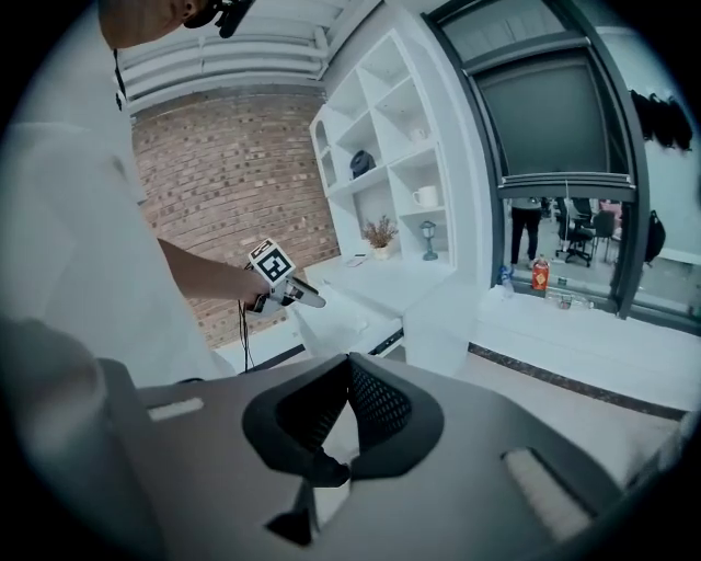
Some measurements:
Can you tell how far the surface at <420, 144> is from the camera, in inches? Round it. Looking through the camera, the surface at <420, 144> is about 21 inches away.
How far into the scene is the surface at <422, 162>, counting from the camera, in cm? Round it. In this image, the depth of the surface at <422, 162> is roughly 68 centimeters.
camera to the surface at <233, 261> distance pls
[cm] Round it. In camera coordinates, the surface at <233, 261> has a depth of 111 centimeters.
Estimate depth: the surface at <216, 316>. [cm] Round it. In this image, the depth of the surface at <216, 316> is roughly 108 centimeters.
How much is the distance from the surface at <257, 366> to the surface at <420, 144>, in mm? A straight line from the surface at <257, 366> to the surface at <420, 144> would be 1886 millimeters long.
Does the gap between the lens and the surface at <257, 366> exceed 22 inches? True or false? True.
